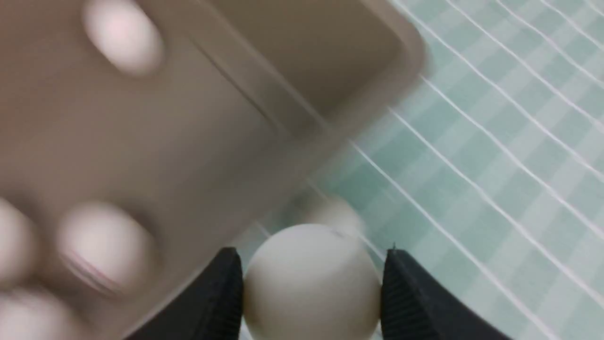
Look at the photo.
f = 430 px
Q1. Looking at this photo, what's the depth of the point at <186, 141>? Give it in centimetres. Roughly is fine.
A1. ~28 cm

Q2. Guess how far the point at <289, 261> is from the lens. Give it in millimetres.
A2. ~119 mm

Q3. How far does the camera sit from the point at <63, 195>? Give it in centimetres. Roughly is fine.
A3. ~25 cm

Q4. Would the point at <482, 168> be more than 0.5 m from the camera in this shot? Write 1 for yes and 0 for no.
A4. 0

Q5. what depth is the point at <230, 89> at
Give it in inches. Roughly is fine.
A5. ~12 in

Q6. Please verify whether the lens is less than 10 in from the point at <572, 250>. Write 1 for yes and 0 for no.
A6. 0

